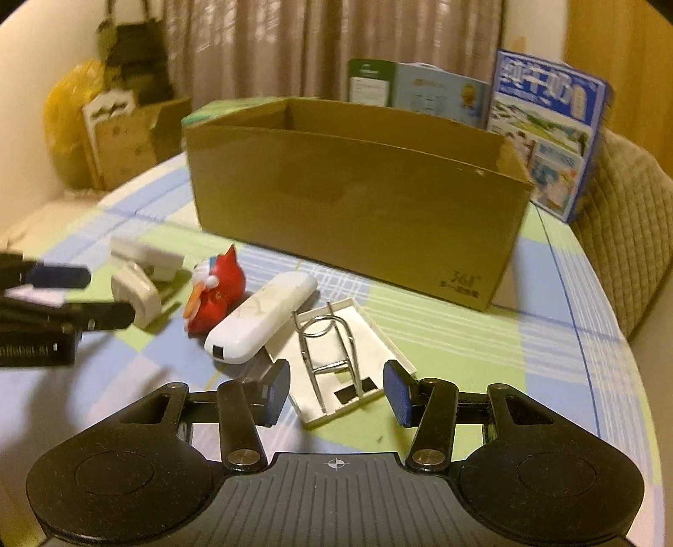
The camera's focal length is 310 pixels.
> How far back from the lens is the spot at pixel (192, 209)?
About 39 cm
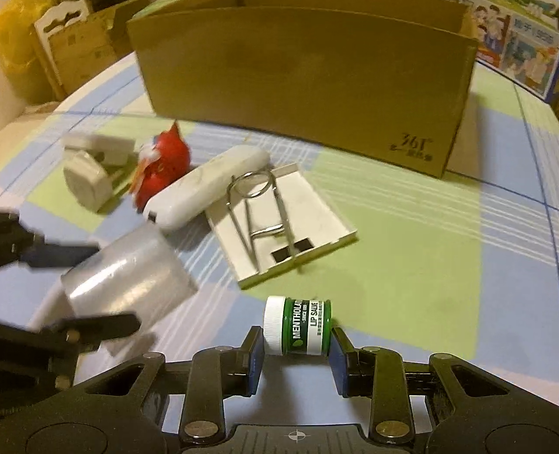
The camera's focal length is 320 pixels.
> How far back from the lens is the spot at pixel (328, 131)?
About 28 cm
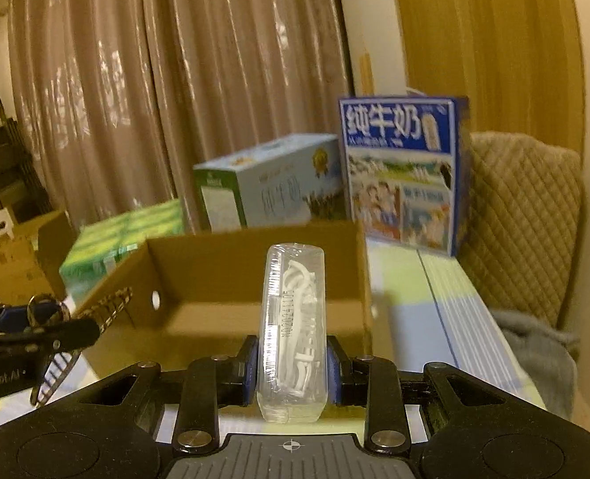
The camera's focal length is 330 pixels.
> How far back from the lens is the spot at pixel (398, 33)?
About 55 cm
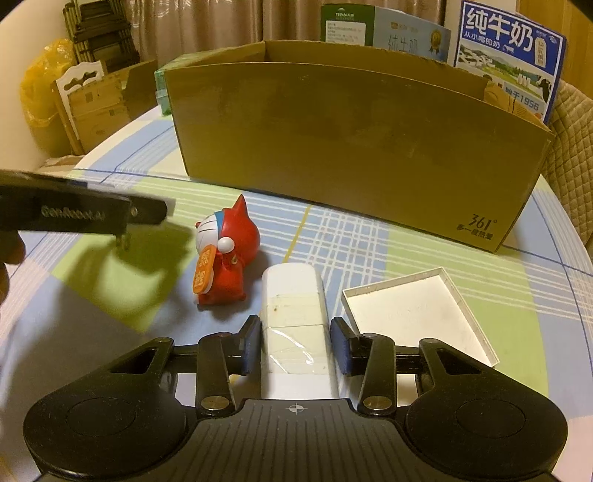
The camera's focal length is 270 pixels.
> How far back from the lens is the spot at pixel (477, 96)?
About 26 cm
